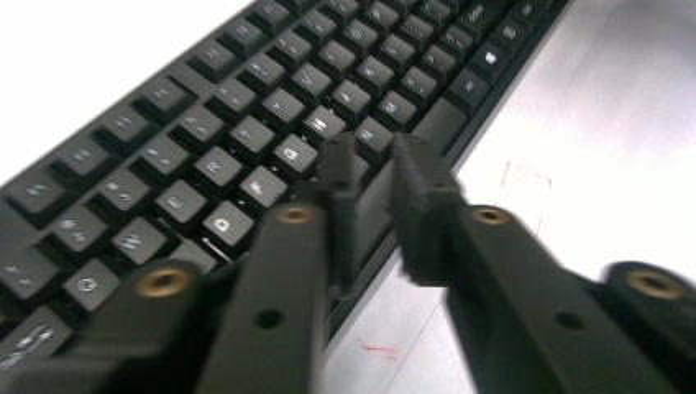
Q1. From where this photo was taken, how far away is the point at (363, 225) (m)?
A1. 0.138

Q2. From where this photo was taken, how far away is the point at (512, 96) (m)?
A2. 0.197

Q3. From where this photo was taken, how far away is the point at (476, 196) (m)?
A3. 0.168

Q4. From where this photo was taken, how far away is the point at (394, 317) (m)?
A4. 0.142

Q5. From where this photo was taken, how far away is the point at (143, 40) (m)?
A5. 0.184

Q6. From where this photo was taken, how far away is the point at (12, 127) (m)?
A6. 0.156

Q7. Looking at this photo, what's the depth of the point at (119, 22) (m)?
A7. 0.187

